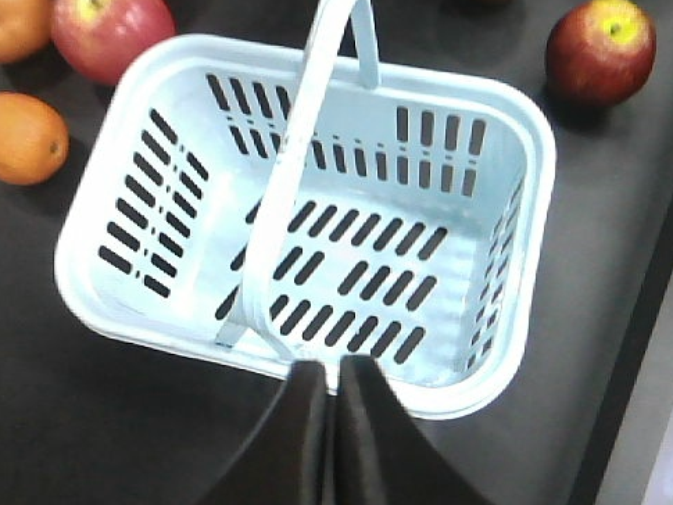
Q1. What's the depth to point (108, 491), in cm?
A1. Estimated at 50.8 cm.

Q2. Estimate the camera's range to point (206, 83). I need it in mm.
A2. Roughly 455 mm from the viewpoint.

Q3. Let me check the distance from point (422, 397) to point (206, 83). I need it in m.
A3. approx 0.250 m

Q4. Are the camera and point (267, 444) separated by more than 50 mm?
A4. yes

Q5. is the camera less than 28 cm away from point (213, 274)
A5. no

